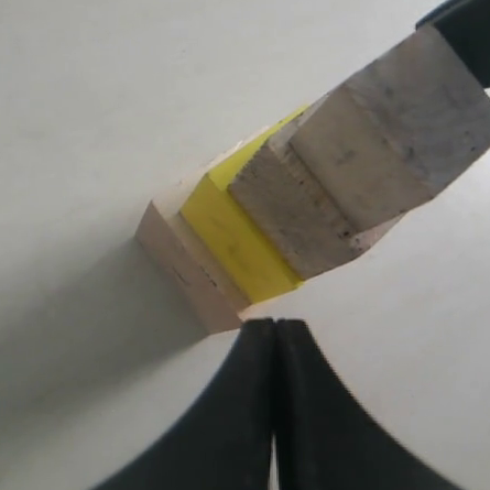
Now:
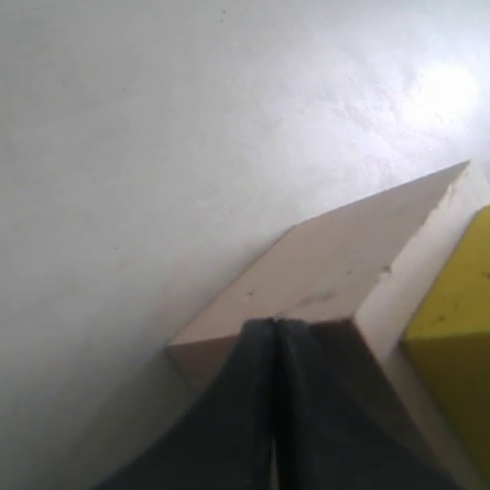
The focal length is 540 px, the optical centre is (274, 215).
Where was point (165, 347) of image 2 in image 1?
[135, 235]
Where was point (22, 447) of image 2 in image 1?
[61, 273]
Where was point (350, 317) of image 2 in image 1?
[152, 200]
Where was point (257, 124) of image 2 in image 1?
[203, 115]
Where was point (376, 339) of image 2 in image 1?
[164, 209]
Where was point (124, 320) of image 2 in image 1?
[112, 222]
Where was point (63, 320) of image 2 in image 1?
[81, 221]
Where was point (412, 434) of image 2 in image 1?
[187, 252]
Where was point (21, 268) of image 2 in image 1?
[61, 197]
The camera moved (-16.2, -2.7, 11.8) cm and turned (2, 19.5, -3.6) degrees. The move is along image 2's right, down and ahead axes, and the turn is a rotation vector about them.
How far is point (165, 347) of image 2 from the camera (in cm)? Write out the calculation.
Match in image 1: (135, 235)
Lens distortion: small
With the camera's turn undone = (135, 235) rotated by (-2, -19.5, 3.6) degrees = (-92, 242)
Shift in x = -92 - 165 = -257 px
Pixels from centre = -92 - 274 = -366 px
Depth = (focal length * move right - pixels from centre * move ahead) / shift = (540 * (-16.2) - (-366) * 11.8) / (-257) = (-8748 - (-4318.8)) / (-257) = -4429.2 / (-257) = 17.2 cm
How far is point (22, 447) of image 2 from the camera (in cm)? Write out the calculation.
Match in image 1: (61, 273)
Lens distortion: small
With the camera's turn undone = (61, 273) rotated by (-2, -19.5, 3.6) degrees = (-203, 285)
Shift in x = -203 - 22 = -225 px
Pixels from centre = -203 - 274 = -477 px
Depth = (focal length * move right - pixels from centre * move ahead) / shift = (540 * (-16.2) - (-477) * 11.8) / (-225) = (-8748 - (-5628.6)) / (-225) = -3119.4 / (-225) = 13.9 cm
